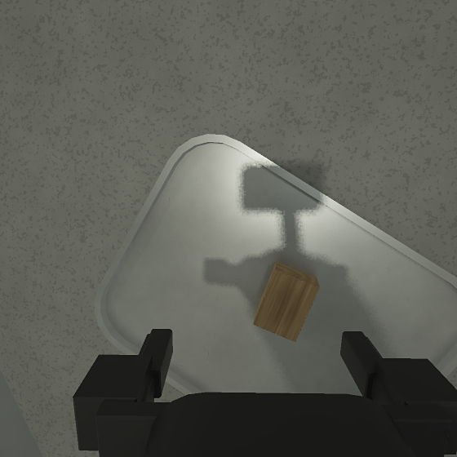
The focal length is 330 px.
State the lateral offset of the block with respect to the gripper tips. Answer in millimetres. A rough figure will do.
My estimate is 35 mm right.
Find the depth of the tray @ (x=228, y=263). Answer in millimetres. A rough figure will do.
That's 298 mm.
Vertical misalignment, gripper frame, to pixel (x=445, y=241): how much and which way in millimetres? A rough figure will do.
Around 6 mm up, I think.
